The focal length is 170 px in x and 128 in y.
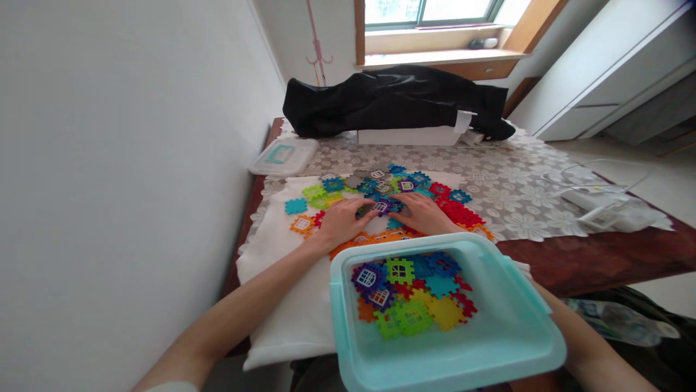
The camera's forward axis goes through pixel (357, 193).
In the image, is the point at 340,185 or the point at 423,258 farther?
the point at 340,185

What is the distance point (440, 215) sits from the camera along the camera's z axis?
350mm

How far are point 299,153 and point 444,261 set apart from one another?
1.917ft

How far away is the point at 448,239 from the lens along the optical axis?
0.832 ft

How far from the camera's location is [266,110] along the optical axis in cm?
81.9

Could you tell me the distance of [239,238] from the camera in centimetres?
40.3

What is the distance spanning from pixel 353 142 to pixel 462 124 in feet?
1.153

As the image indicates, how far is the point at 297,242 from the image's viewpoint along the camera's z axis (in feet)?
1.242

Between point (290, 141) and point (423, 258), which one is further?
point (290, 141)

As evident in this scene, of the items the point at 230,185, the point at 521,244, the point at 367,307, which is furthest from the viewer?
the point at 230,185

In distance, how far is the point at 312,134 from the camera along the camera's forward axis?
2.057 feet

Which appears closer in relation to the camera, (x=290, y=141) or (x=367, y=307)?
(x=367, y=307)

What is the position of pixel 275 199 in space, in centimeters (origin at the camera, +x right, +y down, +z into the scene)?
(-21.5, 2.2, 45.4)

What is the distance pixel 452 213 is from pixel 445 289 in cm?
20.5

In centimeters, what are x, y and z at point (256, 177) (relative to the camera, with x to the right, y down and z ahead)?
(-32.0, -6.4, 55.2)

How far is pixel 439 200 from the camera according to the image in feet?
1.422

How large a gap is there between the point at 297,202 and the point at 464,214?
16.05 inches

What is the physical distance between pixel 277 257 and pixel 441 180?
18.90 inches

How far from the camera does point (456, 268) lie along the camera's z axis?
31.6 cm

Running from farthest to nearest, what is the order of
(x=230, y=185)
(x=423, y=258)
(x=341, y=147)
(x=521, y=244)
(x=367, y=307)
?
(x=341, y=147)
(x=230, y=185)
(x=521, y=244)
(x=423, y=258)
(x=367, y=307)

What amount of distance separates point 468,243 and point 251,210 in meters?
0.492

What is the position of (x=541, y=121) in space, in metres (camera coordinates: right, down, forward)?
(1.878, -0.957, 1.748)

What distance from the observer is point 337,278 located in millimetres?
226
